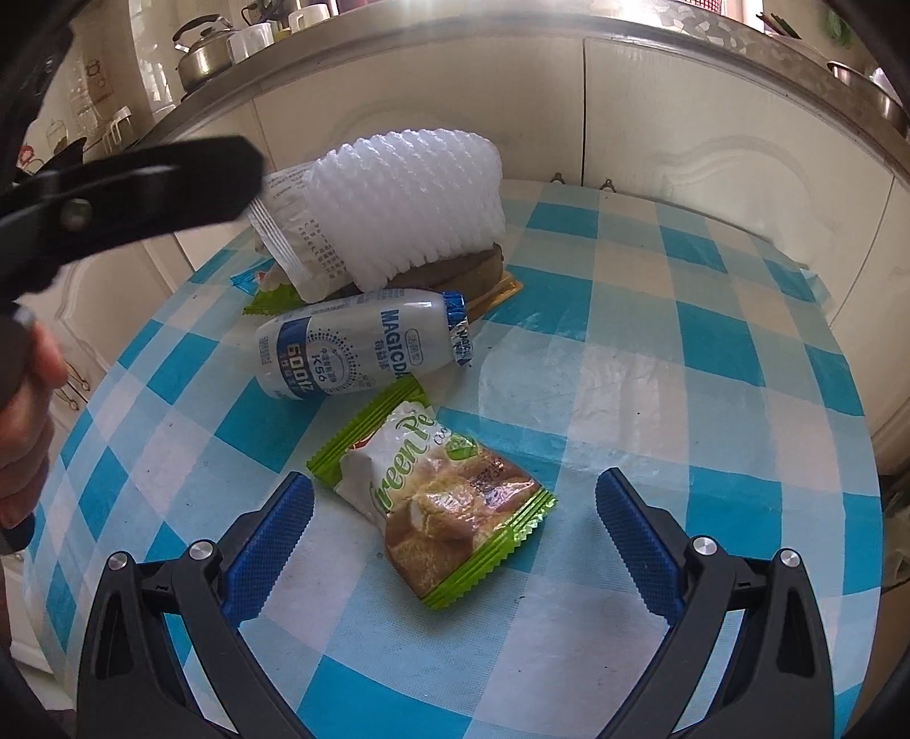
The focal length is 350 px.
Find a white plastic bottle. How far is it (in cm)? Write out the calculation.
Pixel: (358, 342)
Edge pixels: (352, 297), (370, 387)
Size in pixels = sqrt((370 - 352)^2 + (387 - 297)^2) = 92 px
Real size ≈ 3.8 cm
Distance = focal length * real size / size in pixels = 350 * 3.8 / 92 = 14.5 cm
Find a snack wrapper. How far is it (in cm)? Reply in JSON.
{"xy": [450, 506], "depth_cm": 10.5}
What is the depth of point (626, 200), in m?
0.274
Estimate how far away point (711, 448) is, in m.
0.123
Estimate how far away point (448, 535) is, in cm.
10.0
